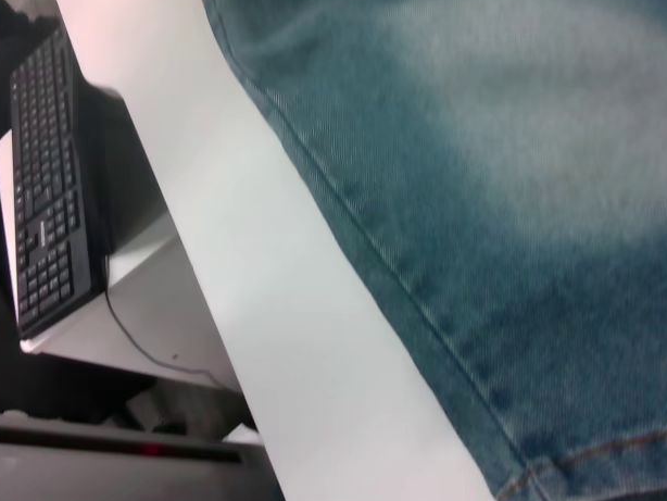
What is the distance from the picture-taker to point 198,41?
1.405 ft

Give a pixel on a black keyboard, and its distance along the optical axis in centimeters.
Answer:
(49,186), 84.0 centimeters

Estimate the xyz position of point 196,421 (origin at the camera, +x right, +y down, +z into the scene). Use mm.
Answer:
(-301, 374, 1449)

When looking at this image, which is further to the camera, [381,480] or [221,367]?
[221,367]

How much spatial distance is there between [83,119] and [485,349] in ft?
2.259

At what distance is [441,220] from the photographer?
27.7cm

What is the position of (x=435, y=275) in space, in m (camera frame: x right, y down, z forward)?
(0.042, 0.010, 0.270)

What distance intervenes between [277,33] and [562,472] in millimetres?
268

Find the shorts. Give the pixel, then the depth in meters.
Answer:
(505, 208), 0.264 meters

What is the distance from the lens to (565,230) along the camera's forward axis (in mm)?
248

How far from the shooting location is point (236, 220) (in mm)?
356

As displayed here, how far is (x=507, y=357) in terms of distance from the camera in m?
0.243

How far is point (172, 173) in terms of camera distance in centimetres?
40.1

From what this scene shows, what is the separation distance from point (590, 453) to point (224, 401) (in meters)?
1.264

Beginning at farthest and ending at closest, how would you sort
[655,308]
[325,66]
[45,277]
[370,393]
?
[45,277]
[325,66]
[370,393]
[655,308]

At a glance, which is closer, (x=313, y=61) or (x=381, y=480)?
(x=381, y=480)

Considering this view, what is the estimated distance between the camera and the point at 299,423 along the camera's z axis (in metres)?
0.293

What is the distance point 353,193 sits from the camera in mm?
307

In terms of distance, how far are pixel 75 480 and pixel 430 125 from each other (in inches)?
16.91
